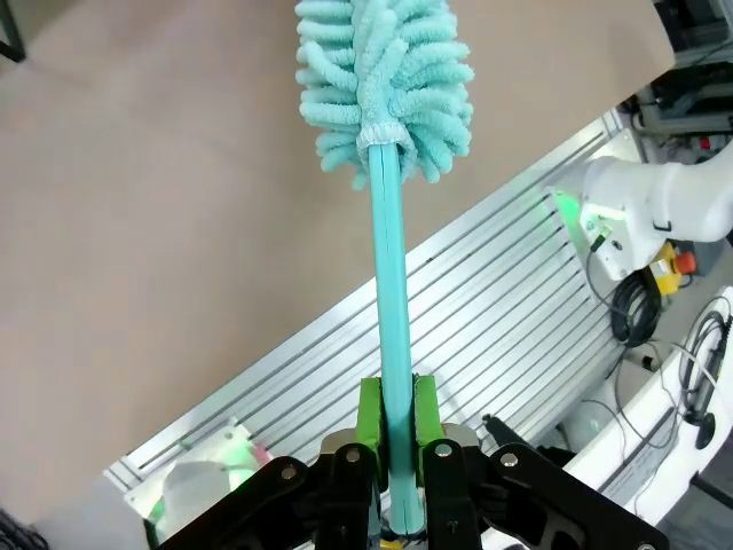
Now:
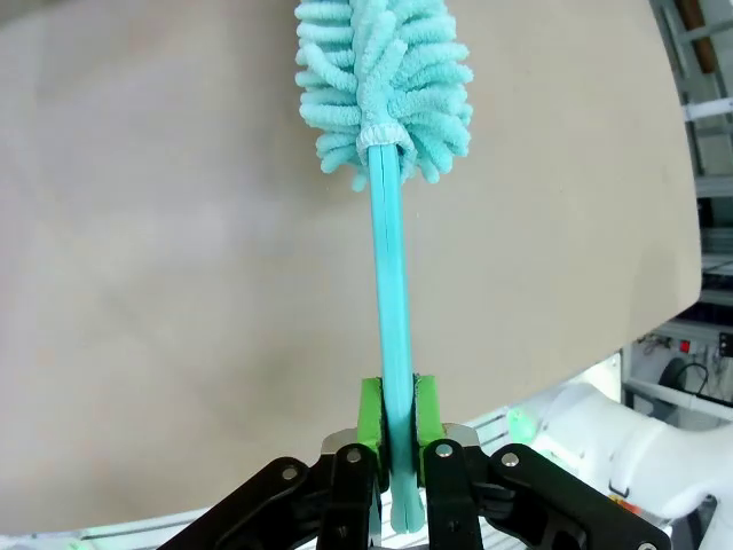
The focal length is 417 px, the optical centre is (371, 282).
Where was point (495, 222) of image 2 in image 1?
[480, 27]
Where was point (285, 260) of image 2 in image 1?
hidden
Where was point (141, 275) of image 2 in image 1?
[248, 130]
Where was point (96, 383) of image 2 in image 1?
[236, 223]
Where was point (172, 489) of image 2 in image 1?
[316, 291]
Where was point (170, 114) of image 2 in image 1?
[228, 22]
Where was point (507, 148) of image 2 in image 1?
out of view
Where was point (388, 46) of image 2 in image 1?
moved
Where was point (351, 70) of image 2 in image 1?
moved
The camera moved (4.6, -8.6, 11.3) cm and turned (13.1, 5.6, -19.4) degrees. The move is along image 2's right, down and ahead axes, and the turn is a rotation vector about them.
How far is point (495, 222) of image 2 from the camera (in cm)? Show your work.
Match in image 1: (480, 27)
Lens distortion: too large to triangulate
Depth ~ 33.1 cm
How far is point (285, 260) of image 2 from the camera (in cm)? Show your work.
Match in image 1: hidden, so can't triangulate
Depth ~ 27.8 cm
